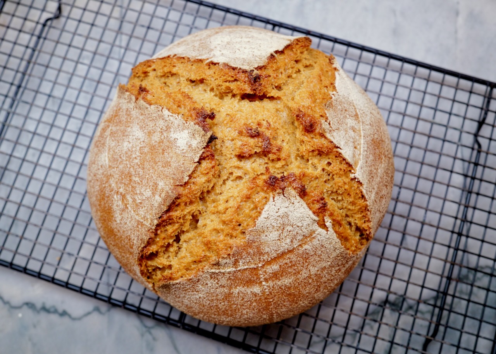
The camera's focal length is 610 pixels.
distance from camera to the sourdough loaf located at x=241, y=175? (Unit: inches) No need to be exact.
about 17 inches

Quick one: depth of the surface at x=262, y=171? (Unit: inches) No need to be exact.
about 17 inches

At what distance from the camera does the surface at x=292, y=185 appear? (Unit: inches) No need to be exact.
about 17 inches

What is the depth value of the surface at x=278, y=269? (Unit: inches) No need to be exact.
about 17 inches

